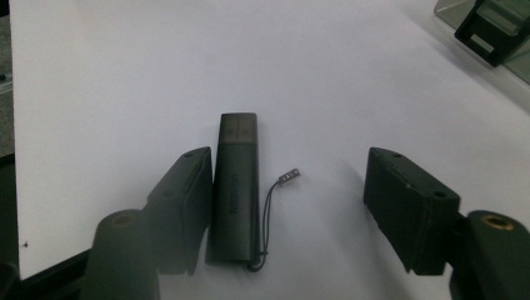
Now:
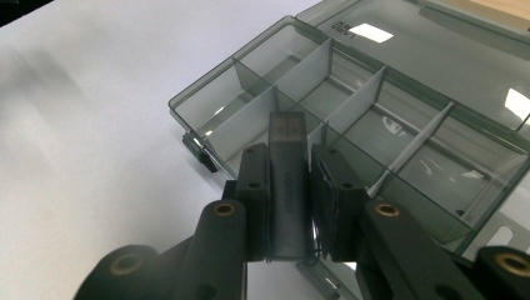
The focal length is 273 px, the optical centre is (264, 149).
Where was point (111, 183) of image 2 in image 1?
[311, 45]
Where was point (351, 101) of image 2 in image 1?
out of view
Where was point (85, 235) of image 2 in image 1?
[275, 100]
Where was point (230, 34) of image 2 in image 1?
out of view
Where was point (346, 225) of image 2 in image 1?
on the gripper
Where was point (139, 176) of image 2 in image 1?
[356, 47]
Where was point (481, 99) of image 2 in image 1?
out of view
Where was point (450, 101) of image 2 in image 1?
out of view
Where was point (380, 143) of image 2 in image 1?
out of view
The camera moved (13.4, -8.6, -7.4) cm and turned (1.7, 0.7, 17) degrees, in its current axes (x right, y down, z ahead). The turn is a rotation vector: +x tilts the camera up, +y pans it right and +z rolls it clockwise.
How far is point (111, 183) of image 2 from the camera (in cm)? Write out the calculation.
Match in image 1: (311, 45)
Lens distortion: small
Corrected for the turn = (311, 45) rotated by (-1.7, -0.7, -17) degrees = (276, 46)
Disparity in x = 276 - 111 = 165 px
Pixels from centre = 276 - 264 = 12 px
Depth = (focal length · move right - pixels from centre · move ahead) / disparity = (273 · 13.4 - 12 · (-7.4)) / 165 = (3658.2 - (-88.8)) / 165 = 3747 / 165 = 22.7 cm
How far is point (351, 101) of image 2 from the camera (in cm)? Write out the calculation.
Match in image 1: out of view, so can't triangulate
Estimated depth ≈ 18.2 cm
